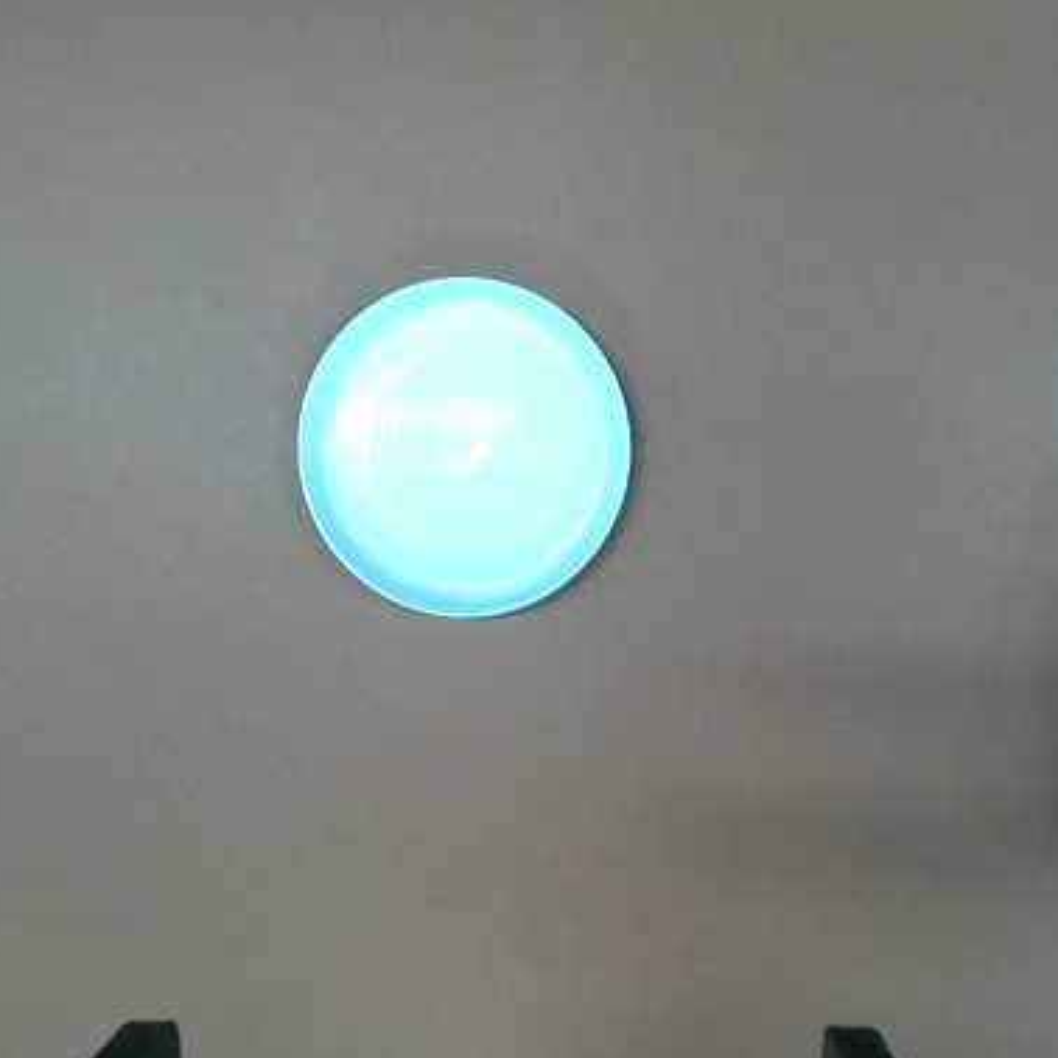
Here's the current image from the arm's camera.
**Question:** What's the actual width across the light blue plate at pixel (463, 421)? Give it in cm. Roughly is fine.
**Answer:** 18

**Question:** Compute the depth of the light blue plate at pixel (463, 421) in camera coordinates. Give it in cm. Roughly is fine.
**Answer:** 60

